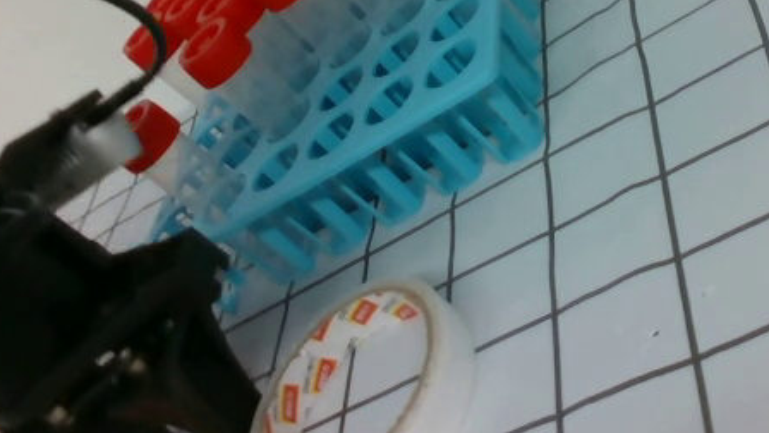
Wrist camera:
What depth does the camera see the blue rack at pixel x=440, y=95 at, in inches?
Depth: 14.6 in.
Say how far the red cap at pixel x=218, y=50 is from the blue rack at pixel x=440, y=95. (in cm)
Roughly 9.5 cm.
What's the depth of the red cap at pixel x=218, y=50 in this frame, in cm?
About 40.6 cm.
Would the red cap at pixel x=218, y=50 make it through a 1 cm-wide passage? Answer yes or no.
No.
